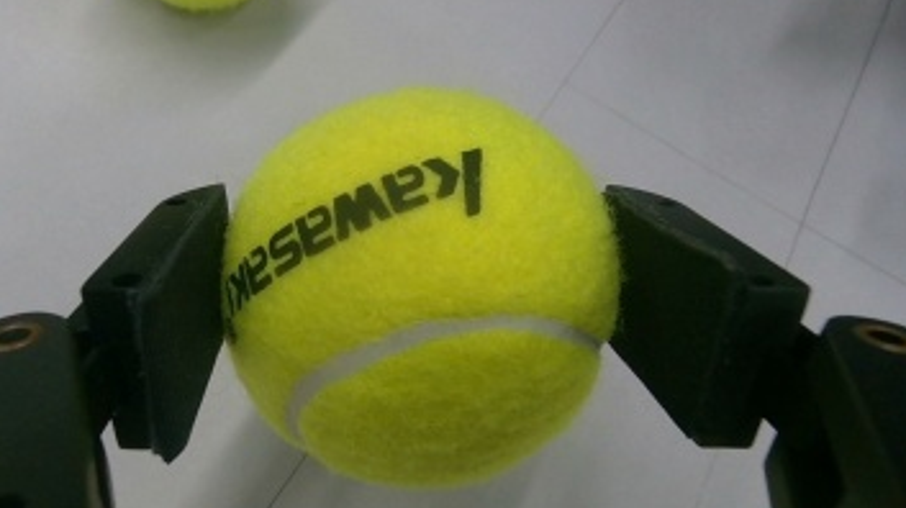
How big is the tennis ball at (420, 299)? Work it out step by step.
Physical size: about 6.5 cm
Opposite edges: (420, 88), (420, 486)
Size in pixels = 486 - 88 = 398 px
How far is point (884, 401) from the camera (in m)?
0.061
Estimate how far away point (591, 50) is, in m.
0.205
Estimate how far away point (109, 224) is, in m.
0.156
